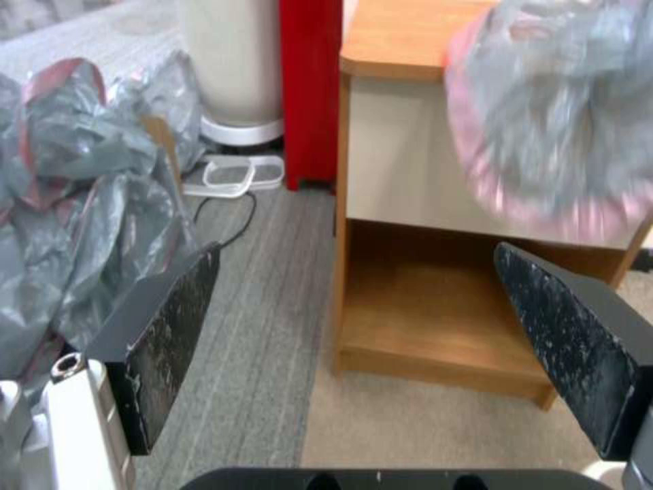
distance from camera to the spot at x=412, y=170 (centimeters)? Roughly 40.9 cm.
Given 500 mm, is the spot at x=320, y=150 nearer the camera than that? No.
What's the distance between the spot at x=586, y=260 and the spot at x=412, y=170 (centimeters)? I get 31.9 cm.
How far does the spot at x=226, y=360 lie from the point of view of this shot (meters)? I'd say 0.649 m.
